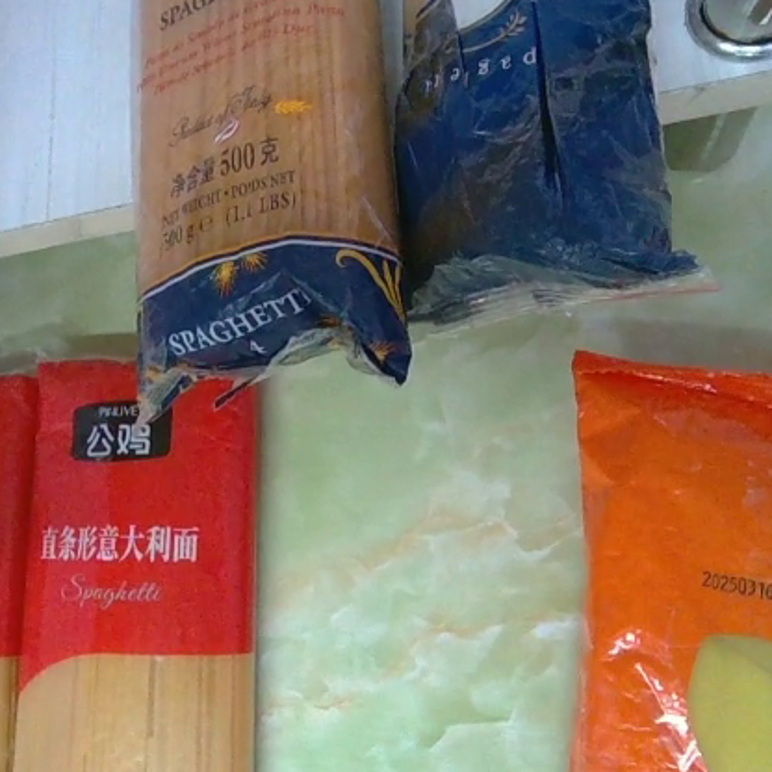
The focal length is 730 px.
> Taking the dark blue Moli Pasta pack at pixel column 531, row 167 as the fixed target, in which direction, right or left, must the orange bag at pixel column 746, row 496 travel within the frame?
left
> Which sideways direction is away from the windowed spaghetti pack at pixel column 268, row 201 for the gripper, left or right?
right
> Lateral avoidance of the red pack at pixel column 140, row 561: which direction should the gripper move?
right
